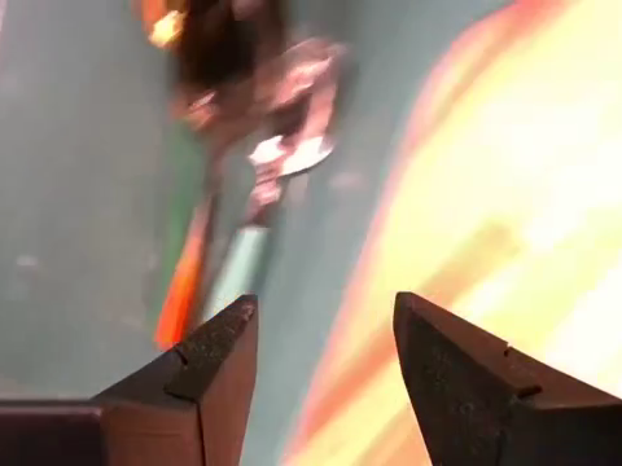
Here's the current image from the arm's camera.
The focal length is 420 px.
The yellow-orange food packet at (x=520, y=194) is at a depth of 23.2 cm.
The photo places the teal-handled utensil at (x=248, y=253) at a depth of 21.0 cm.
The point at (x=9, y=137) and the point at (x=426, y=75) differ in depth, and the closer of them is the point at (x=9, y=137).
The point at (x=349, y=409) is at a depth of 24.0 cm.
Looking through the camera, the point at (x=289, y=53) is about 19.4 cm away.
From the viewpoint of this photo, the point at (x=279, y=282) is 21.6 cm away.
